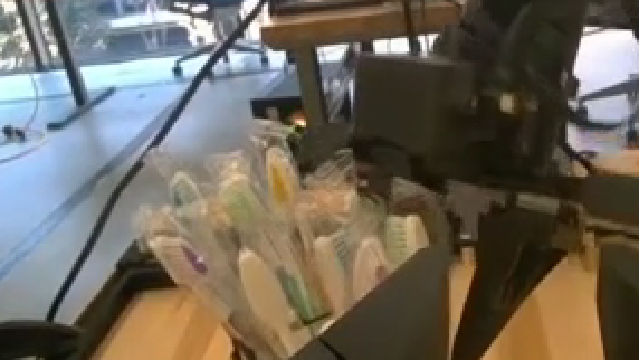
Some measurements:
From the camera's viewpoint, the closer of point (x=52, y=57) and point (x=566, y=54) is point (x=566, y=54).
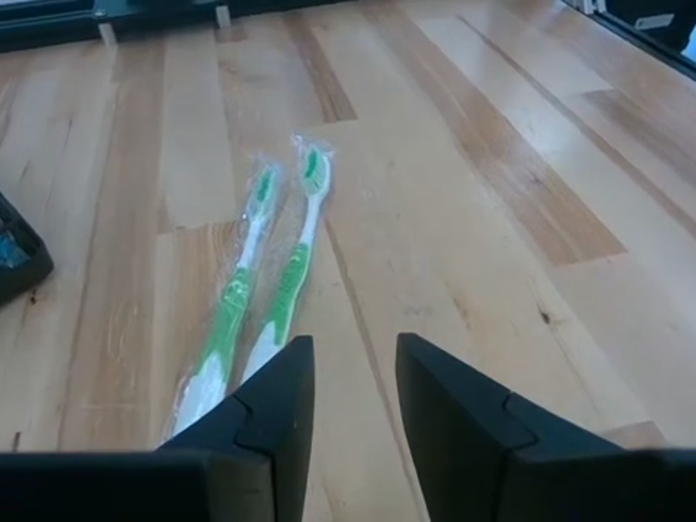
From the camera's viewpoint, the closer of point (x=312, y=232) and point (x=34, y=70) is point (x=312, y=232).
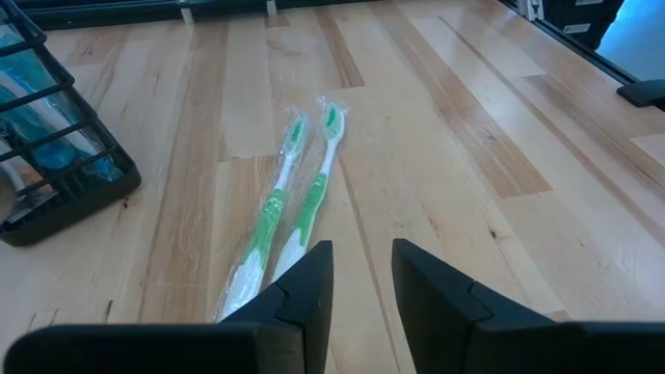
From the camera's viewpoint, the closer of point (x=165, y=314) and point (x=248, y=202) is point (x=165, y=314).
